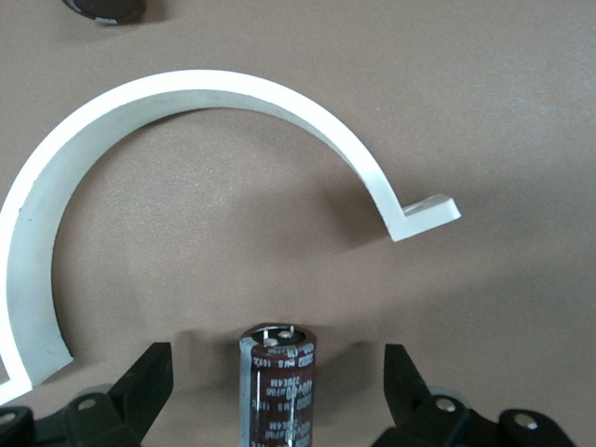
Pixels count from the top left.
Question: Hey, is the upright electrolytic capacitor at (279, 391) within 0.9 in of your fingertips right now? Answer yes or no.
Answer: no

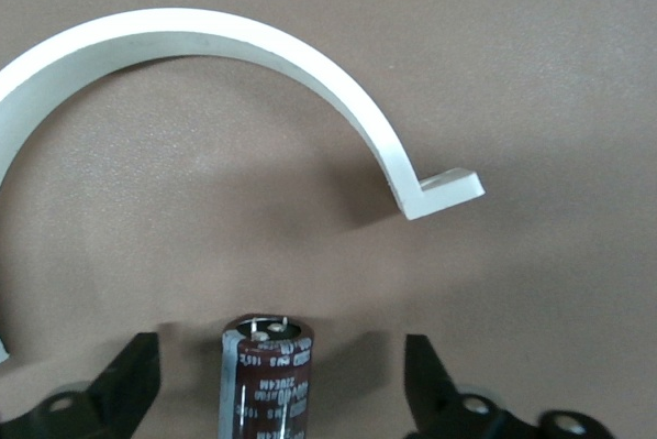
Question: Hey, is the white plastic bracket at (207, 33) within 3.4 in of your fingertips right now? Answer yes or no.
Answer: no

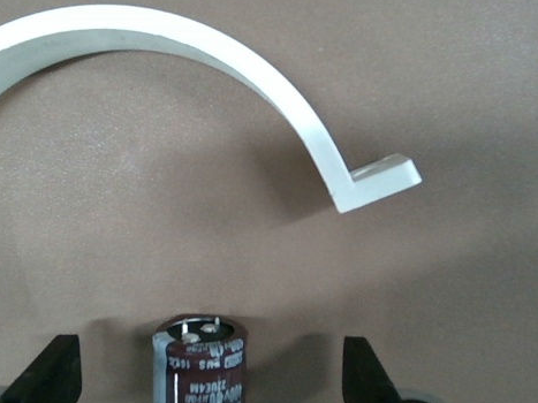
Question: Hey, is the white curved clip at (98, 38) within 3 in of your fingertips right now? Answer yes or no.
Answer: no

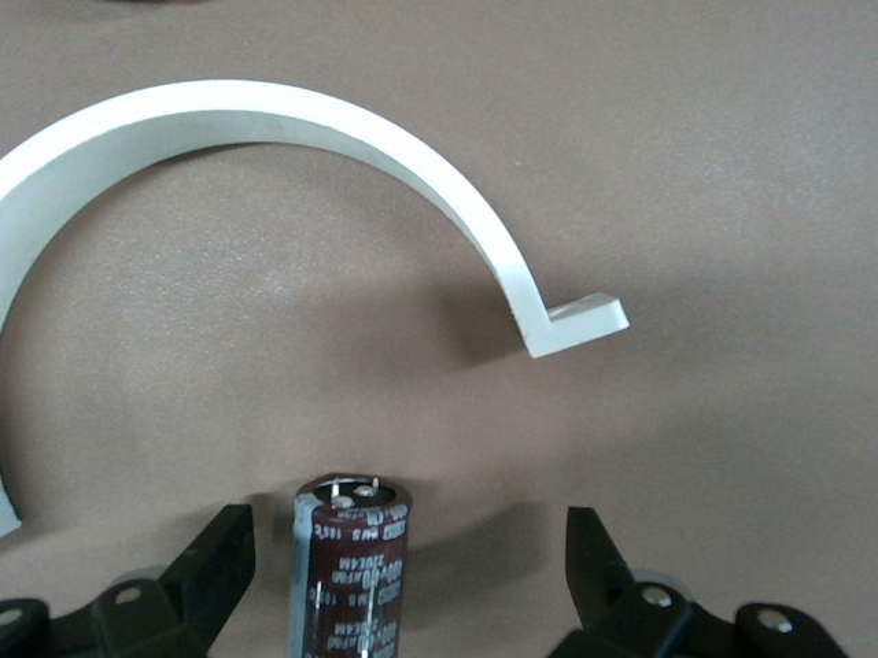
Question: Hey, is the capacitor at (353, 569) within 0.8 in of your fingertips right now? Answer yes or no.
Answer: no

